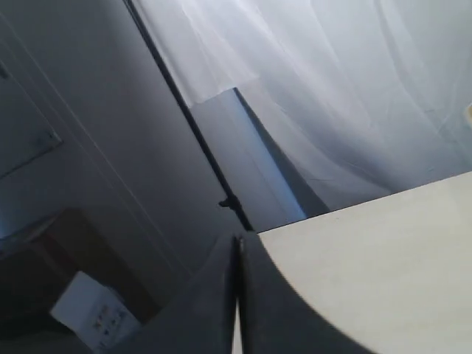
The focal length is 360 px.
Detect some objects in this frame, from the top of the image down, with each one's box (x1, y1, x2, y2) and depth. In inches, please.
- white plastic curtain: [136, 0, 472, 209], 33.9 in
- black metal pole: [123, 0, 254, 231], 39.2 in
- brown cardboard box: [0, 210, 159, 338], 49.8 in
- white box: [50, 272, 141, 353], 51.3 in

